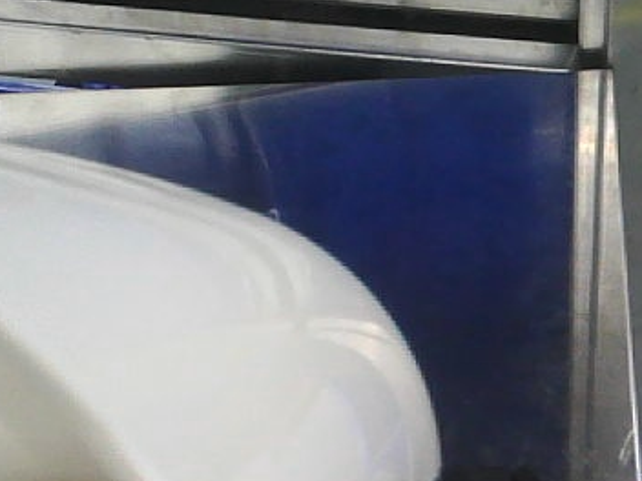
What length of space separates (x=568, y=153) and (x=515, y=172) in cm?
2.8

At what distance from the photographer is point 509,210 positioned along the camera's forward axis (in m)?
0.42

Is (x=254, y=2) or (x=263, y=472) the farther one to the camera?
(x=254, y=2)

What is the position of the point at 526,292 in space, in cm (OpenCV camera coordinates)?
(8.6, 2.2, 37.3)

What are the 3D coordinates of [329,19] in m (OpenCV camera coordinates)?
(0.005, -0.130, 0.539)

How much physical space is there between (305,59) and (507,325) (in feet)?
0.81

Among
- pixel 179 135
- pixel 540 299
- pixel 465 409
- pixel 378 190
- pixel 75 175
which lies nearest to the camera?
pixel 75 175

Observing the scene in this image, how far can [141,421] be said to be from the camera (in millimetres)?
75

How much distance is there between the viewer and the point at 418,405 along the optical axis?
119 millimetres

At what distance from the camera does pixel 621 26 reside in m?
0.45

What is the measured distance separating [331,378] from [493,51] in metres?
0.44

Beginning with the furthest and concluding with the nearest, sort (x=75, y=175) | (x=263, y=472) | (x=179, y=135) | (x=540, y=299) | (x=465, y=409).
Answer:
1. (x=179, y=135)
2. (x=540, y=299)
3. (x=465, y=409)
4. (x=75, y=175)
5. (x=263, y=472)

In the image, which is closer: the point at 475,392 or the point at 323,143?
the point at 475,392

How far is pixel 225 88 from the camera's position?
53.5cm

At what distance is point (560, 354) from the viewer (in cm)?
34.1

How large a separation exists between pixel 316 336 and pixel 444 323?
26.6 centimetres

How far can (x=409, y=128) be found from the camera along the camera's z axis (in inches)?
18.88

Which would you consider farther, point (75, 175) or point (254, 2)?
point (254, 2)

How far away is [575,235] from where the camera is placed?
1.295ft

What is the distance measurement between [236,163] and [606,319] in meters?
0.22

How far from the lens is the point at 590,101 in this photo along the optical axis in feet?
1.51

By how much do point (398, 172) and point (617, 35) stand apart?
0.13 metres

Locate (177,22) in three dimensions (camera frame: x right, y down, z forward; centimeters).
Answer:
(-8.3, -12.7, 54.3)
